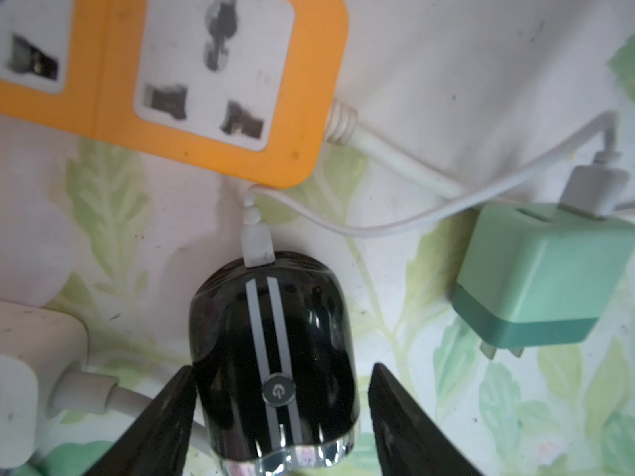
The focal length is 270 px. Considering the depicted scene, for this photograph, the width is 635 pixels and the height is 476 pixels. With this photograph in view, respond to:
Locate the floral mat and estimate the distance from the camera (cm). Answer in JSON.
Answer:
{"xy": [428, 62], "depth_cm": 10.2}

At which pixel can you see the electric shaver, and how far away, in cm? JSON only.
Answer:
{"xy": [272, 371], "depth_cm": 7.8}

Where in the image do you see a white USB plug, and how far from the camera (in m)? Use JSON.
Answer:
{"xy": [256, 243], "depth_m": 0.091}

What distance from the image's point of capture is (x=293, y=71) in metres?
0.066

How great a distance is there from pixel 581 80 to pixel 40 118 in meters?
0.184

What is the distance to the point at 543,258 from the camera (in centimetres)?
9.8

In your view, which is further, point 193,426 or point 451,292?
point 451,292

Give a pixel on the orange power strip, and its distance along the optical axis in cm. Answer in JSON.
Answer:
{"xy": [111, 116], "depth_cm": 6.0}

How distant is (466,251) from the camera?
124mm

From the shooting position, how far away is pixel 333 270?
11.3cm

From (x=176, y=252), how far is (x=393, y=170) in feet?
0.294

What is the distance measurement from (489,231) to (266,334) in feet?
0.287

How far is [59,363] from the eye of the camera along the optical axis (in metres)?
0.082

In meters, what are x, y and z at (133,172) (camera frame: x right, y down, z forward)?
(-0.067, -0.022, 0.089)

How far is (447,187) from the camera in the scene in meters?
0.114

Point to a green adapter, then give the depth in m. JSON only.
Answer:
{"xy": [539, 272], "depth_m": 0.099}

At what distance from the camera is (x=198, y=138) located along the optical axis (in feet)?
0.215

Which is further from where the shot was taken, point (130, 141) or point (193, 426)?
point (193, 426)

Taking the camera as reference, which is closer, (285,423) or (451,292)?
(285,423)

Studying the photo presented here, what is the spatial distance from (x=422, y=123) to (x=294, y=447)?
11.1 centimetres

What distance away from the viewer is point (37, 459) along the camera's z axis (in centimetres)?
10.4

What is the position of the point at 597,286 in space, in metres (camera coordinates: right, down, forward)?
(0.093, 0.015, 0.103)
